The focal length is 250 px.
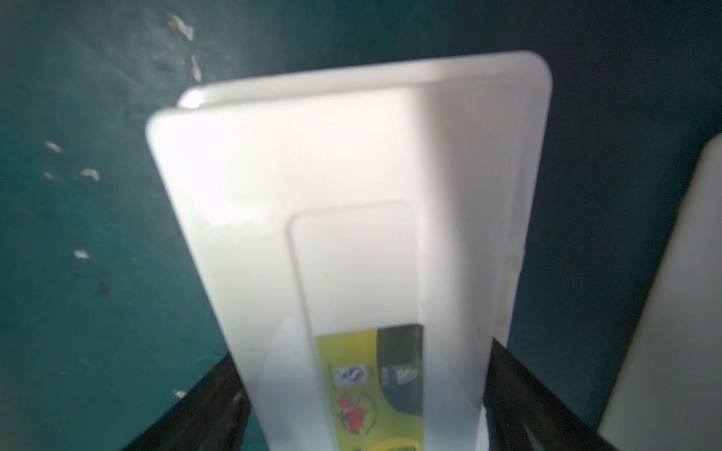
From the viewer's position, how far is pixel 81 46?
6.6 centimetres

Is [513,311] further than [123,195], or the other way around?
[513,311]

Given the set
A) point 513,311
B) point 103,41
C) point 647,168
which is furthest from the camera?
point 513,311

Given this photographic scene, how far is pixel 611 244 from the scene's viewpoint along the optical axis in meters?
0.101

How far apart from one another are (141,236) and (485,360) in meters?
0.118

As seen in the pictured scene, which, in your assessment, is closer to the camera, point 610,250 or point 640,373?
point 610,250

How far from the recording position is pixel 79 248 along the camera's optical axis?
3.35 inches

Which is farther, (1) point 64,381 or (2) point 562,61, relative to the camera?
(1) point 64,381

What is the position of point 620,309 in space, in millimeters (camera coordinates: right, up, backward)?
(118, -41, -115)

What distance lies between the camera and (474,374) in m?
0.079

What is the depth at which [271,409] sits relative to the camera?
0.260 ft

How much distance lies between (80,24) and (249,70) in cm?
4.2

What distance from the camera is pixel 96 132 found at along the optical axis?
0.074 meters

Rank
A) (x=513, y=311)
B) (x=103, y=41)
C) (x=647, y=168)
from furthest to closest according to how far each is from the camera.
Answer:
(x=513, y=311)
(x=647, y=168)
(x=103, y=41)

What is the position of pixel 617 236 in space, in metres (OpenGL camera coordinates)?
(0.101, -0.008, -0.099)

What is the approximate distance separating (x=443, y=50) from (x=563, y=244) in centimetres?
8.3

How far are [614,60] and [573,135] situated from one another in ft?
0.070

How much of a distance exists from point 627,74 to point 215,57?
0.122m

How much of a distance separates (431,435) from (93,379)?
14.0 cm

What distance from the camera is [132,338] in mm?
101

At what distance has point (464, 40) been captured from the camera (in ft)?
0.234

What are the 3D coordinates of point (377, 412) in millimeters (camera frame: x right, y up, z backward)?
(5, -59, -81)

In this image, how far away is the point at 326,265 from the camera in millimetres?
61
